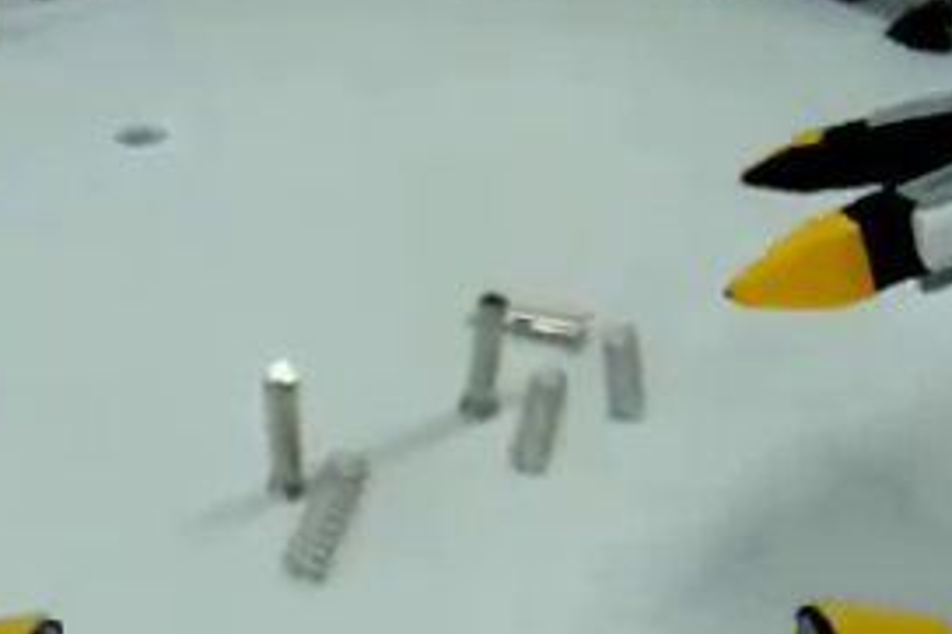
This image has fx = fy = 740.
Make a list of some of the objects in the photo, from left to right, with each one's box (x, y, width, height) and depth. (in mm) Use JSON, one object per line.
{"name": "silver metal cylinder", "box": [262, 361, 46, 140], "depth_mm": 243}
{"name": "silver metal cylinder", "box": [284, 452, 84, 129], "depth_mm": 266}
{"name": "silver metal cylinder", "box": [458, 294, 50, 126], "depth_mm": 311}
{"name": "silver metal cylinder", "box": [508, 305, 84, 45], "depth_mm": 362}
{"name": "silver metal cylinder", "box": [511, 368, 56, 108], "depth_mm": 300}
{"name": "silver metal cylinder", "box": [602, 326, 42, 94], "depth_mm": 354}

